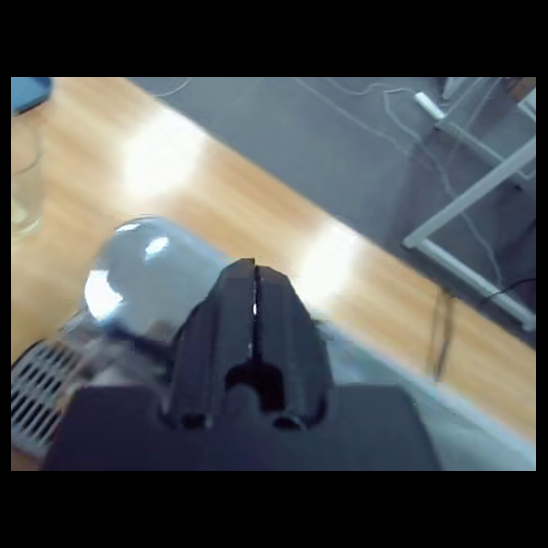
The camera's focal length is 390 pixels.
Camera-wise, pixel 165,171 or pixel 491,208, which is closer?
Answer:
pixel 165,171
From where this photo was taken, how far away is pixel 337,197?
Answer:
approximately 1.84m
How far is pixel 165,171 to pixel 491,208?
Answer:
approximately 2.51m
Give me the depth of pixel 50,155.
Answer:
approximately 0.37m
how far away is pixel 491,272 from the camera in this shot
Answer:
approximately 2.10m
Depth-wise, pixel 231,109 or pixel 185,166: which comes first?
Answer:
pixel 185,166
